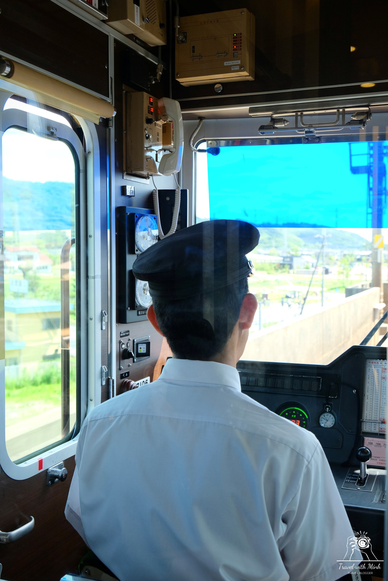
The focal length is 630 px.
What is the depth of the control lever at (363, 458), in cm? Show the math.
Edges: (363, 446), (363, 485)
Actual span ≈ 9.6 cm
Span in pixels = 485 - 446 = 39 px
Depth = focal length × actual span / span in pixels = 630 × 9.6 / 39 = 155.1 cm
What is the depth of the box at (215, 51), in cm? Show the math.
Edges: (175, 47), (254, 47)
Actual span ≈ 23.3 cm
Span in pixels = 254 - 175 = 79 px
Depth = focal length × actual span / span in pixels = 630 × 23.3 / 79 = 185.8 cm
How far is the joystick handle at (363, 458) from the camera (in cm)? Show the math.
Edges: (365, 446), (357, 485)
Actual span ≈ 9.8 cm
Span in pixels = √((365 - 357)² + (485 - 446)²) = 40 px
Depth = focal length × actual span / span in pixels = 630 × 9.8 / 40 = 154.3 cm
